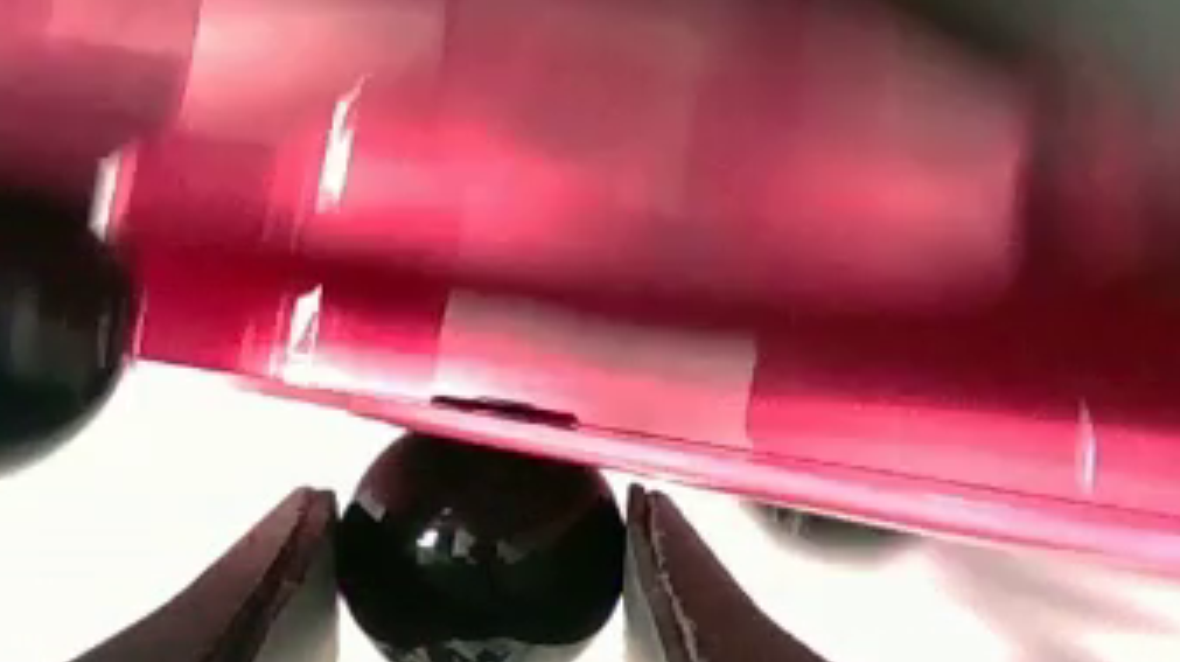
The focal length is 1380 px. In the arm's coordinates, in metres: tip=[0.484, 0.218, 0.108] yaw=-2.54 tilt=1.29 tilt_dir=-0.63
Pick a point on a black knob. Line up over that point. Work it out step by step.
Black knob: pixel (477, 569)
Spot straight below the gripper: (485, 527)
Gap right in the image ≈ 0.011 m
Gap up in the image ≈ -0.007 m
Image right, in the arm's axes = (cos(yaw), sin(yaw)) = (cos(-2.54), sin(-2.54)) = (-0.824, -0.566)
Image up, in the arm's axes = (-sin(yaw), cos(yaw)) = (0.566, -0.824)
Move = gap right × image right + gap up × image up = 0.011 × (-0.824, -0.566) + (-0.007) × (0.566, -0.824) = (-0.013, 0.000) m
New position = tip + move = (0.484, 0.218) + (-0.013, 0.000) = (0.471, 0.218) m
Length of the move = √((-0.013)² + 0.000²) = 0.013 m
Lined up before moving (within 0.02 m)? 0.013 < 0.02, so yes
